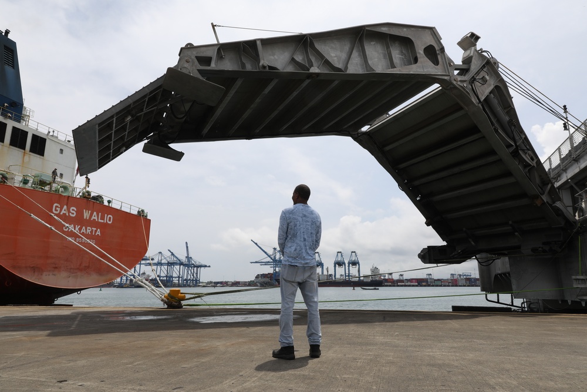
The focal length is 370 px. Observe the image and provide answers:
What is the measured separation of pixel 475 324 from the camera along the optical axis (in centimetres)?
662

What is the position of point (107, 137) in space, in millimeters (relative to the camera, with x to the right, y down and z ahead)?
(-4751, -1496, 9312)

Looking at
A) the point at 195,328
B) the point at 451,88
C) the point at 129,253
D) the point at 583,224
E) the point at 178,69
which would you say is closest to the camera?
the point at 195,328

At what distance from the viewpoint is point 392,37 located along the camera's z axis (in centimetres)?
949

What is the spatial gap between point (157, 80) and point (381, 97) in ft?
19.2

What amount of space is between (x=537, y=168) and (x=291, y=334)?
415 inches

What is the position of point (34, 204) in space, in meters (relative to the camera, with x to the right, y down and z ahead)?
(-10.29, 0.33, 14.53)

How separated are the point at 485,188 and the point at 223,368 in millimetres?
10815

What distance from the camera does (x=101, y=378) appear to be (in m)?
2.57

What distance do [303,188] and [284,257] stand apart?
2.65 ft

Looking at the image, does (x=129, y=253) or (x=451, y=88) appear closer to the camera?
(x=451, y=88)

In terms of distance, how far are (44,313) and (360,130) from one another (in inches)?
383

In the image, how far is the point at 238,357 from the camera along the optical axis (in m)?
3.44

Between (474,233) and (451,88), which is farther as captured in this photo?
(474,233)

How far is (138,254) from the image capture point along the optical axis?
19.6 m

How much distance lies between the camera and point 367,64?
29.4 ft

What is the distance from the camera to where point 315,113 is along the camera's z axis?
1091cm

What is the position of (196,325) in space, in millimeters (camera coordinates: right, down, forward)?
(-1657, 2216, 6270)

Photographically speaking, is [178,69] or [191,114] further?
[191,114]

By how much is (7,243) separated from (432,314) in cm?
1499

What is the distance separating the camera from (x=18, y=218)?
46.0 feet

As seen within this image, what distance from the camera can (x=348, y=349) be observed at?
3.88 meters

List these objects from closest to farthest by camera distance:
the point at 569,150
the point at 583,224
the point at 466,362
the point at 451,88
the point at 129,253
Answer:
1. the point at 466,362
2. the point at 451,88
3. the point at 583,224
4. the point at 569,150
5. the point at 129,253
